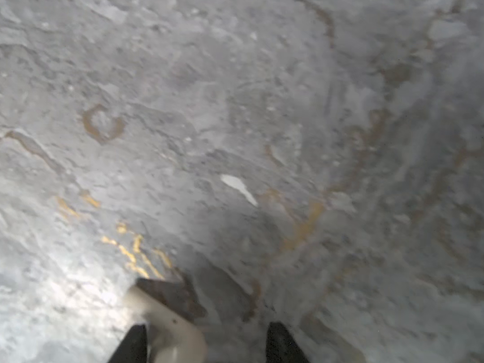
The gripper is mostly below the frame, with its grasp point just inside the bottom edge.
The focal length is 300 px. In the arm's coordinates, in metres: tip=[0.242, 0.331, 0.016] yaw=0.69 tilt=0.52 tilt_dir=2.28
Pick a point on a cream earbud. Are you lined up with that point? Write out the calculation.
Cream earbud: at (175, 352)
Where the gripper would land: (211, 334)
Offset right in the image ≈ -0.012 m
Offset up in the image ≈ -0.004 m
Image right, in the arm's axes = (cos(yaw), sin(yaw)) = (cos(0.69), sin(0.69)) = (0.771, 0.637)
Image up, in the arm's axes = (-sin(yaw), cos(yaw)) = (-0.637, 0.771)
Move = offset right × image right + offset up × image up = -0.012 × (0.771, 0.637) + (-0.004) × (-0.637, 0.771) = (-0.007, -0.011) m
Target = tip + move = (0.242, 0.331) + (-0.007, -0.011) = (0.235, 0.320) m
Length of the move = √((-0.007)² + (-0.011)²) = 0.013 m
Lined up (within 0.02 m)? 0.013 < 0.02, so yes
